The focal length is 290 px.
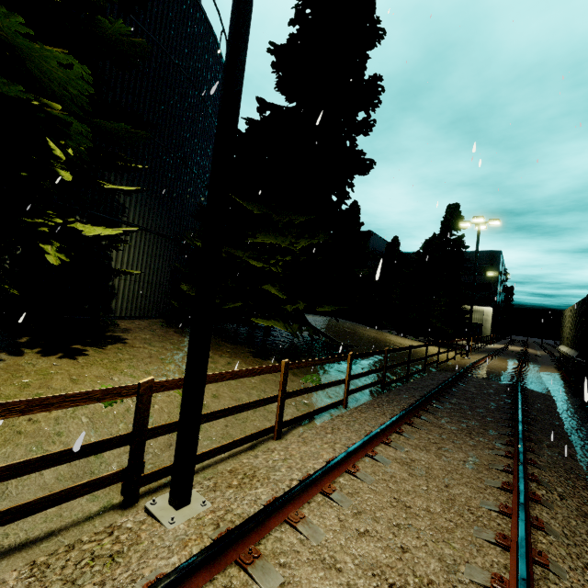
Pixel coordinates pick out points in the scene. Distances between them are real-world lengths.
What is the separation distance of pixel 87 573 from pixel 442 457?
5069 millimetres

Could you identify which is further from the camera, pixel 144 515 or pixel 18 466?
pixel 144 515

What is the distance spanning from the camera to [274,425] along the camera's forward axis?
5.30 metres

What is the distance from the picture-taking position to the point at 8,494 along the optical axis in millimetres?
3172

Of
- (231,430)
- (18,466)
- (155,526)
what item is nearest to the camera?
(18,466)

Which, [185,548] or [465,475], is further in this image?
[465,475]

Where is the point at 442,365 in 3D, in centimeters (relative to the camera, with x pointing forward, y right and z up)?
(1664, 840, -403)

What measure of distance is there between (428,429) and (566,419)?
18.4ft

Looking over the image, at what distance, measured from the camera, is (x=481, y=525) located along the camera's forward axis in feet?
11.3

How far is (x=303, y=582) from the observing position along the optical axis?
2.49 meters

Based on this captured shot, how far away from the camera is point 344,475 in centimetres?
416

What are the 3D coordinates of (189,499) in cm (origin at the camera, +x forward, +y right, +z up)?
(327, -116, -228)

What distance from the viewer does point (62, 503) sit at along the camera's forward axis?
2.85 metres

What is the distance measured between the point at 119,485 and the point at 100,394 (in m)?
1.48

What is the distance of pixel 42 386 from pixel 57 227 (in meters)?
3.56

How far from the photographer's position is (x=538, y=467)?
5.06 metres

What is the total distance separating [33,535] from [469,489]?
519 cm

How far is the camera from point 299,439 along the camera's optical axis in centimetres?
532

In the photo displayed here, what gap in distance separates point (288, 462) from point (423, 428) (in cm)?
347

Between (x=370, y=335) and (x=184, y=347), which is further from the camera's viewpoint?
(x=370, y=335)

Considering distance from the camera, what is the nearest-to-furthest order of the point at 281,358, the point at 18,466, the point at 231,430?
the point at 18,466 → the point at 231,430 → the point at 281,358

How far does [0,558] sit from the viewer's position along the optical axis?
100 inches

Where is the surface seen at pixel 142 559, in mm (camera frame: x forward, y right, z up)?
(2533, -1302, -2284)
